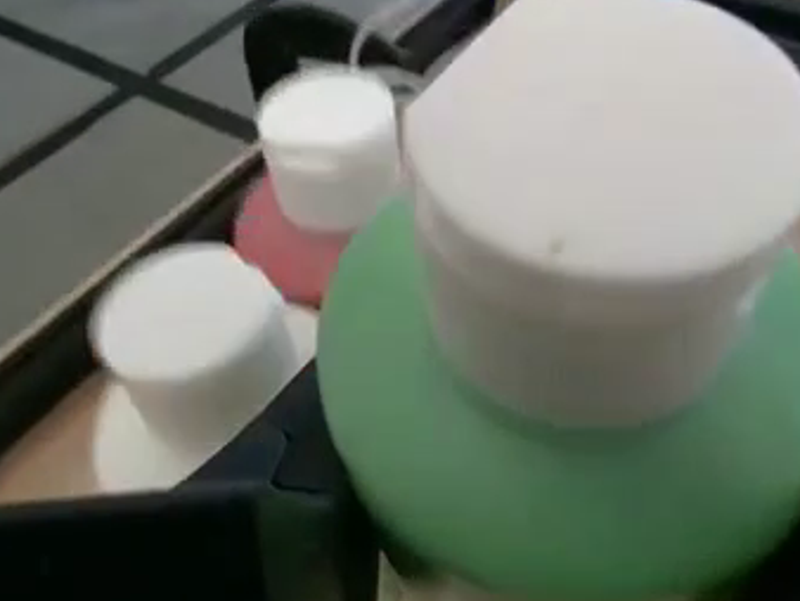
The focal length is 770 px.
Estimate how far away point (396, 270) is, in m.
0.08
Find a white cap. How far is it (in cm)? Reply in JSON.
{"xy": [618, 133], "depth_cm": 5.3}
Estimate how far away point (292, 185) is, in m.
0.15
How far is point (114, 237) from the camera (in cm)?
156.2
